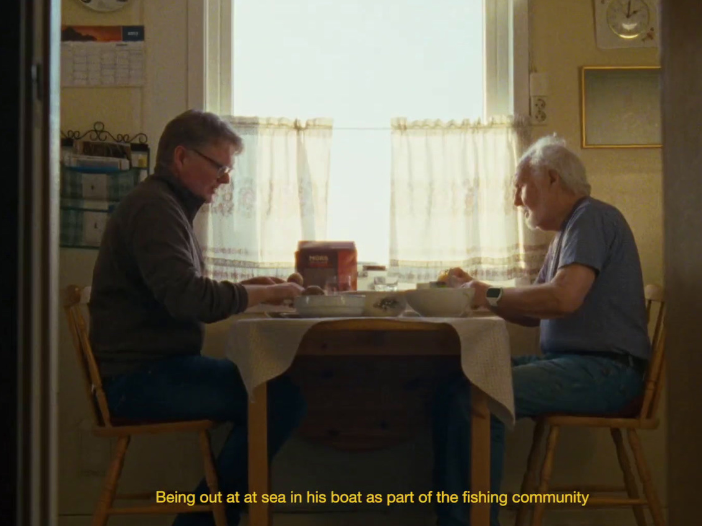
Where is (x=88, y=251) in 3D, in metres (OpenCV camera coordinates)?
(-0.83, -0.04, 3.26)

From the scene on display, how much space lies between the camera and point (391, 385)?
10.4 feet

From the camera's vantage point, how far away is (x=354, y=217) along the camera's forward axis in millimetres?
3398

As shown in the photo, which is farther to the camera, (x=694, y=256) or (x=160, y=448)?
(x=160, y=448)

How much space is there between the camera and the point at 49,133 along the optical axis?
93 centimetres

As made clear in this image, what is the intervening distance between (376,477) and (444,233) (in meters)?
0.81

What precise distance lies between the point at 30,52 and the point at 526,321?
2302mm

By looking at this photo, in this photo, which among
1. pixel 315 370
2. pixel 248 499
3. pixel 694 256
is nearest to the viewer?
pixel 694 256

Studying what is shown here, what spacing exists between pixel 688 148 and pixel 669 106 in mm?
58

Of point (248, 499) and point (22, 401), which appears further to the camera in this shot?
point (248, 499)

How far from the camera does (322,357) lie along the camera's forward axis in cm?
313

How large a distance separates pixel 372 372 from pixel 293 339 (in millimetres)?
967

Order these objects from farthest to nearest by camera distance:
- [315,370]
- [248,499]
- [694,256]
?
[315,370] > [248,499] > [694,256]

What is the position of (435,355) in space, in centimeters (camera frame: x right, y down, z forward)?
(26, 28, 312)

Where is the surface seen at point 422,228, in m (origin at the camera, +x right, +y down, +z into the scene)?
(0.23, -0.11, 3.29)

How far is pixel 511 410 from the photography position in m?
2.24

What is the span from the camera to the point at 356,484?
3.26m

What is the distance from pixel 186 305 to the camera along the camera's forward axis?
244 cm

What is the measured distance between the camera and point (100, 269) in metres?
2.56

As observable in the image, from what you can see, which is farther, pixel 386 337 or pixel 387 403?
pixel 387 403

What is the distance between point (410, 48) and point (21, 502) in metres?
2.77

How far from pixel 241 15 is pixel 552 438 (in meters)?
1.74

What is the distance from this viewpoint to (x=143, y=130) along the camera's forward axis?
3270 mm
